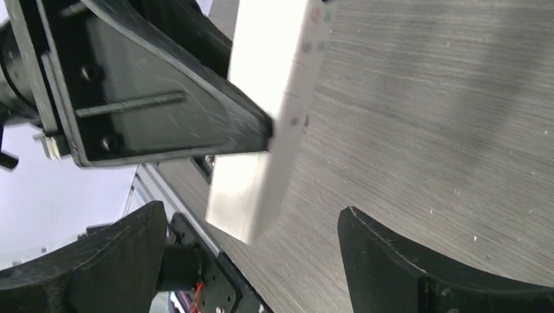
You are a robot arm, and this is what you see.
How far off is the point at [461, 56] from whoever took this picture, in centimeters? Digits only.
27.5
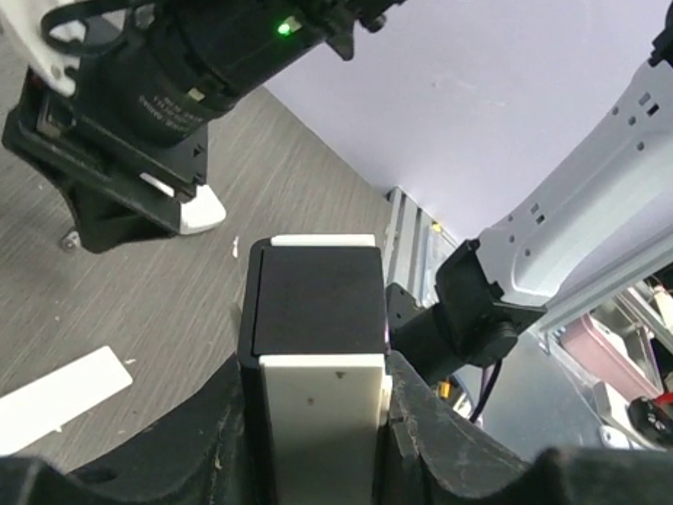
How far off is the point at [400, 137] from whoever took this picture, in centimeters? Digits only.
79.7
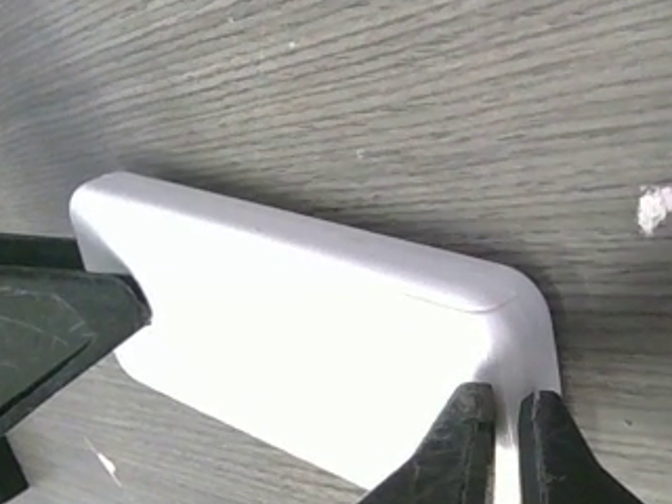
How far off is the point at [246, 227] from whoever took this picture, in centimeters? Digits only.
18.7
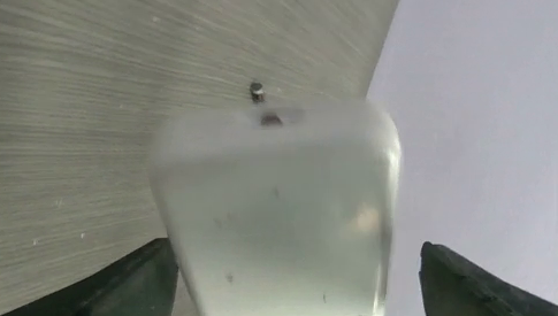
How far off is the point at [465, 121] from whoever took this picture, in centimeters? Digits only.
80.1
